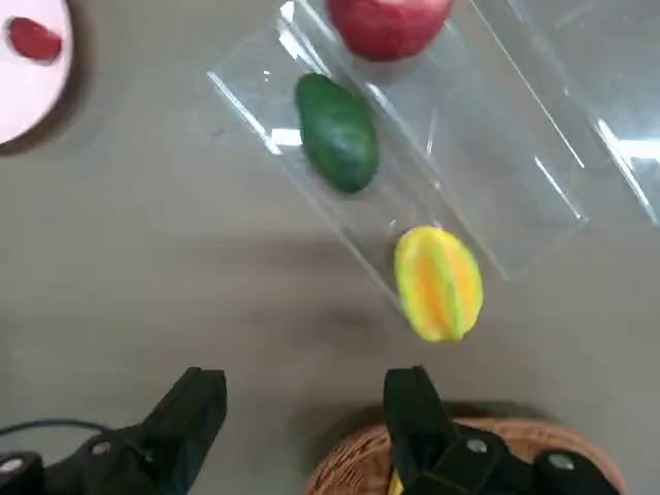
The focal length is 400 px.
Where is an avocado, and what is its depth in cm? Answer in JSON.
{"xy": [338, 130], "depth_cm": 29.5}
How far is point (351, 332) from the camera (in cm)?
41.4
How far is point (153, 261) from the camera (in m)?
0.386
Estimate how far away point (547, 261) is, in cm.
41.6
